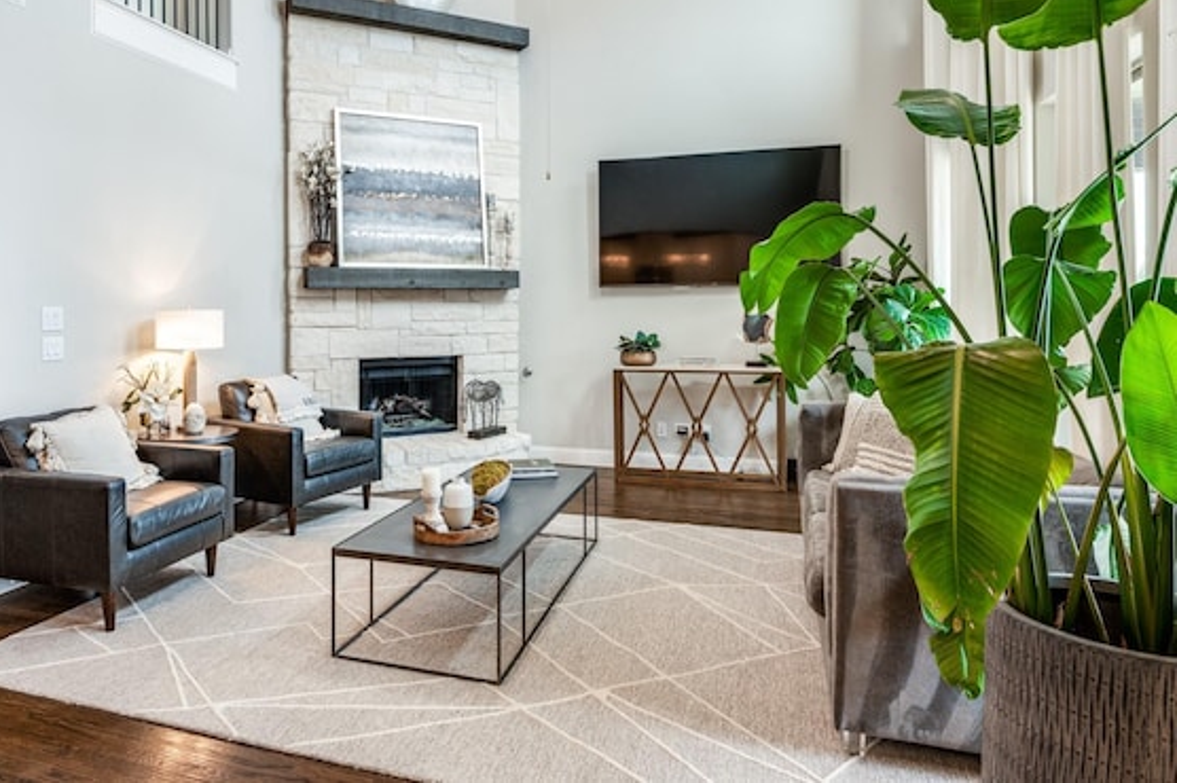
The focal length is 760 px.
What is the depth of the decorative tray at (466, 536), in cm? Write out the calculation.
Endpoints: (412, 536), (500, 521)
Real size ≈ 32.5 cm
Apparent size = √((500 − 412)² + (536 − 521)²) = 89 px
Distance from the camera = focal length × real size ÷ apparent size = 760 × 32.5 ÷ 89 = 277.5 cm
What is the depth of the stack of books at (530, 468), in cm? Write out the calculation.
Endpoints: (511, 470), (557, 467)
Real size ≈ 23.5 cm
Apparent size = √((557 − 511)² + (470 − 467)²) = 46 px
Distance from the camera = focal length × real size ÷ apparent size = 760 × 23.5 ÷ 46 = 388.3 cm
